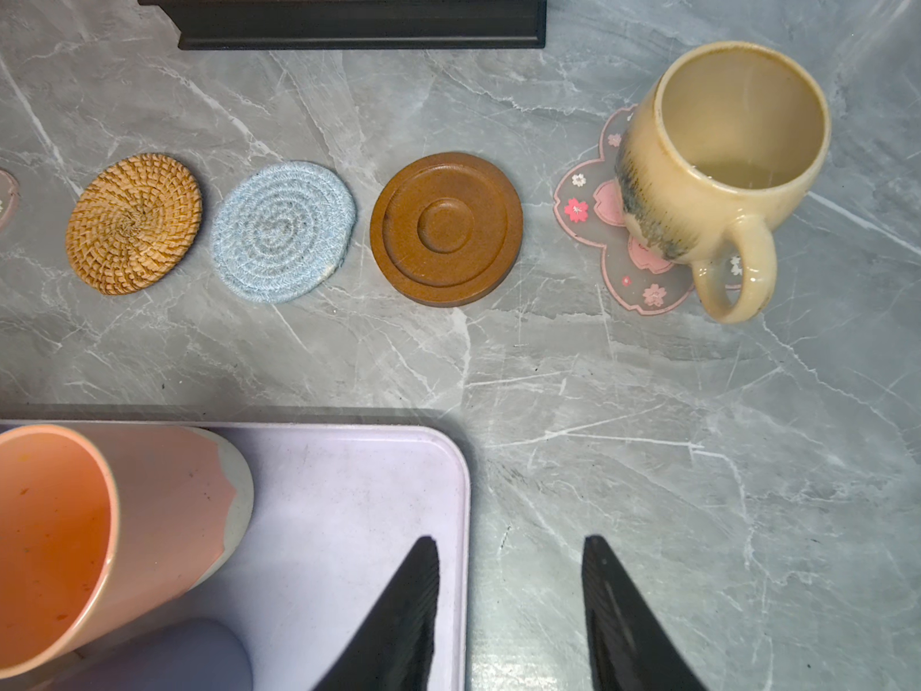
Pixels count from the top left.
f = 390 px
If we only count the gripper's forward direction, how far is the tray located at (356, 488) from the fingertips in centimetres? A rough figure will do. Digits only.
12

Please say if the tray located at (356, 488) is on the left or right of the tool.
left

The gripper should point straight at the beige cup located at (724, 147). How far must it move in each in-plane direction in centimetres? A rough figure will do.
right by 14 / up by 8

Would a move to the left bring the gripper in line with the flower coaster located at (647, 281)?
No

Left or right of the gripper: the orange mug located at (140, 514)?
left

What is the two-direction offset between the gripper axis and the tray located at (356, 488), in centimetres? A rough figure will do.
left by 10 / down by 11

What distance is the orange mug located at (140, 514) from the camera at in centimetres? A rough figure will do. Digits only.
17

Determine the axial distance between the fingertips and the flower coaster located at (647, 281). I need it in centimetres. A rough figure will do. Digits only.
19

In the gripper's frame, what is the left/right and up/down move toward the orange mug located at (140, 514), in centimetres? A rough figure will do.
left by 16 / down by 5

